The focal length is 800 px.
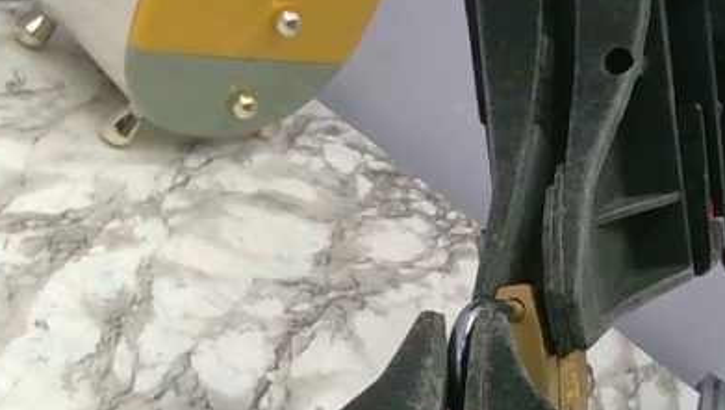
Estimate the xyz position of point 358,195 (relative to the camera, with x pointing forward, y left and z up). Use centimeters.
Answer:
(76.3, 0.0, 0.8)

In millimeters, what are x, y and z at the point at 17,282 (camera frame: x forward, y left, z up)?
(491, 191, -45)

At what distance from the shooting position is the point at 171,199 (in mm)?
624

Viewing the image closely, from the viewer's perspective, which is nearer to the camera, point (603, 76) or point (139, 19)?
point (603, 76)

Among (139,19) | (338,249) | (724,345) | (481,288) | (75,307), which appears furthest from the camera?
(724,345)

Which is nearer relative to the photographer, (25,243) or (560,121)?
(560,121)

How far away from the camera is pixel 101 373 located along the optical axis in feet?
1.533

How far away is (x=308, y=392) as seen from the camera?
0.527 meters

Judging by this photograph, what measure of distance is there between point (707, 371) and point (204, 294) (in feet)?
1.800

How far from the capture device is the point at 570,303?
0.162 metres

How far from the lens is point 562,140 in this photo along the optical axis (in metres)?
0.204

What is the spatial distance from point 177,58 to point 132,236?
0.129 m

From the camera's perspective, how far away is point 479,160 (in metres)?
0.854

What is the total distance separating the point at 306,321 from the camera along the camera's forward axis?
1.912ft

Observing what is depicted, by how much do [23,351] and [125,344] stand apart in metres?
0.055

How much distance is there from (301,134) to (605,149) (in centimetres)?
62.7

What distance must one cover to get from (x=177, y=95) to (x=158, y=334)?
19.6 cm

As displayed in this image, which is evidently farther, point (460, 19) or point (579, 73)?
point (460, 19)

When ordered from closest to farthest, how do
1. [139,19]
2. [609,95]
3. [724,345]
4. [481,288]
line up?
1. [481,288]
2. [609,95]
3. [139,19]
4. [724,345]

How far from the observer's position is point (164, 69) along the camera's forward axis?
1.960ft

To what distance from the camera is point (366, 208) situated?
750 millimetres

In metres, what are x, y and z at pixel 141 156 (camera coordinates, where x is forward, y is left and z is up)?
(0.646, 0.162, 0.036)

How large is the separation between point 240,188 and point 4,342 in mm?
254
